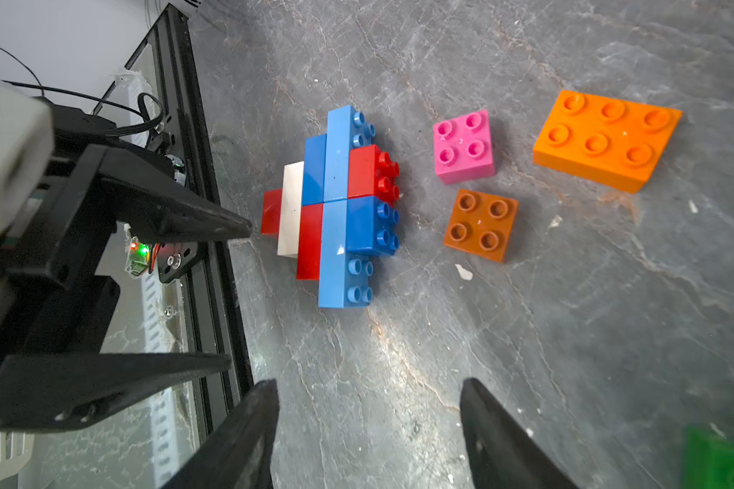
> Compute the depth of the orange brick @ [602, 141] in camera coordinates. Tell me briefly.
It's roughly 13.6 cm from the lens.
> Report the horizontal and vertical correction that brings the gripper in line with the orange brick @ [602, 141]. Tell me briefly.
10.9 cm right and 6.1 cm up should do it.
